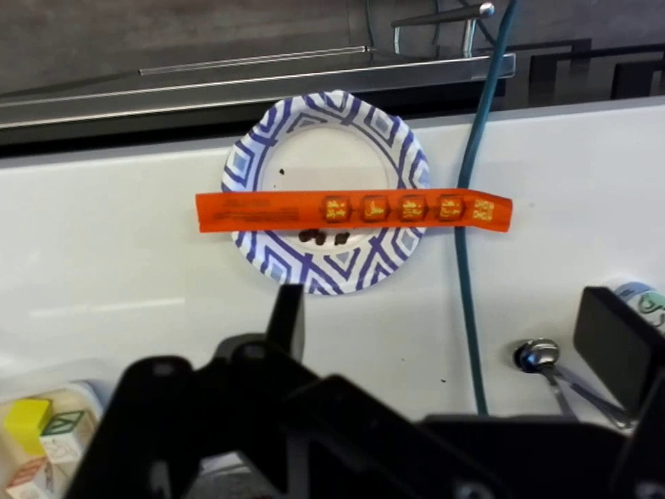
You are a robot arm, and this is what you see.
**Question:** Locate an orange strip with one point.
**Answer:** (354, 210)

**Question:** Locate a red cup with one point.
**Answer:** no red cup in this image

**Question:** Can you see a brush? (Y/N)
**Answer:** N

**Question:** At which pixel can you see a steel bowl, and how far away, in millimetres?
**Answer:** no steel bowl in this image

